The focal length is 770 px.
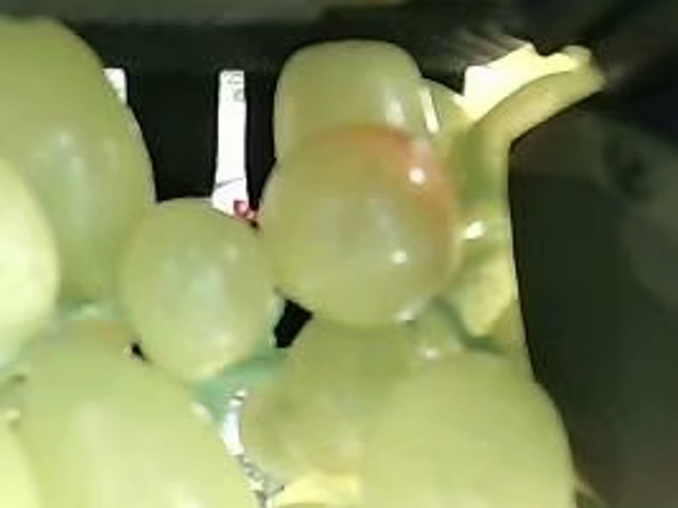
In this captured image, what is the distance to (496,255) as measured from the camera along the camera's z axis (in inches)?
3.43

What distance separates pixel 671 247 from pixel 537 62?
3.1 centimetres

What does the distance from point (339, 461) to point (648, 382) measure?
0.03 meters

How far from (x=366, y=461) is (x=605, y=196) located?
0.04 meters

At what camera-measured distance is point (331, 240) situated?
8.0cm

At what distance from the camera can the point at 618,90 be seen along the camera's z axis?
0.222 ft

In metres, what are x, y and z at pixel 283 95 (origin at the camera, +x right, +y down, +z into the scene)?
(-0.007, -0.018, 0.089)

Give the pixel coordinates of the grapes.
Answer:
[59, 483]

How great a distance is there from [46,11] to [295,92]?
3.1 cm

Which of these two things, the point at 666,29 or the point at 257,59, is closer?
the point at 666,29

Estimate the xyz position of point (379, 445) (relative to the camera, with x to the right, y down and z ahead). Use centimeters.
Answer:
(0.4, 2.0, 8.1)

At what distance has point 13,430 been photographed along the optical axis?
0.210 ft

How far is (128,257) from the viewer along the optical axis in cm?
7.6

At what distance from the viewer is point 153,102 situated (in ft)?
0.39

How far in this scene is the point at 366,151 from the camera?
0.08m

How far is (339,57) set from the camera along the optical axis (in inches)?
3.34

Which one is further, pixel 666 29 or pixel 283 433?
pixel 283 433
